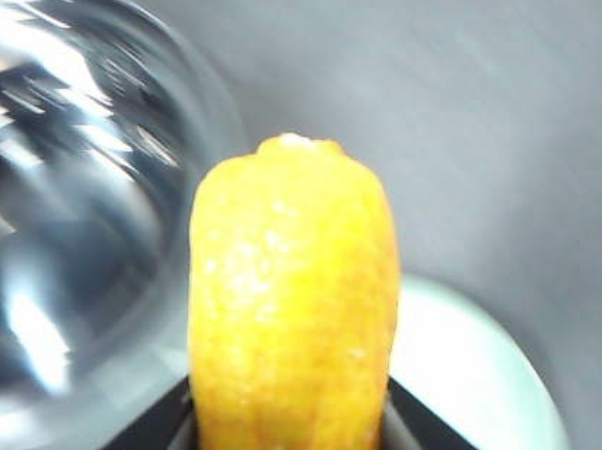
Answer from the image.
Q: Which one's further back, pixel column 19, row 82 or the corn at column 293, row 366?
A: pixel column 19, row 82
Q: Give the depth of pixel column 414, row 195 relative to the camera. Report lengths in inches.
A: 17.7
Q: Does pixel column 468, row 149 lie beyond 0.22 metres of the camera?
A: Yes
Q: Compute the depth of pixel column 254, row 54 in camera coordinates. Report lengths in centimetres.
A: 48.0
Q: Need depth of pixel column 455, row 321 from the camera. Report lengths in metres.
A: 0.405
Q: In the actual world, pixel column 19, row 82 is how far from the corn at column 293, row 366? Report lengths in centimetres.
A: 32.8
